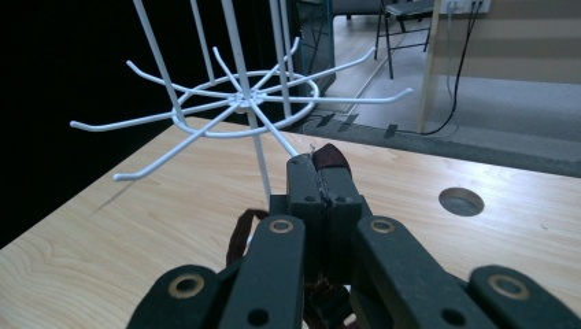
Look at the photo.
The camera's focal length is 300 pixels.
point-to-point distance the spot at pixel (77, 71)–the spot at pixel (354, 95) (inches): 65
the spot at pixel (384, 51) camera depth (inches): 102
farthest of the spot at pixel (77, 71) and the spot at pixel (496, 28): spot at pixel (496, 28)
spatial distance the spot at pixel (384, 51) to the spot at pixel (496, 28) (inches): 59
estimated depth of the spot at pixel (315, 33) (inches): 91
farthest of the spot at pixel (32, 128) and the spot at pixel (354, 95): spot at pixel (354, 95)
estimated depth of the spot at pixel (77, 178) (inches): 32
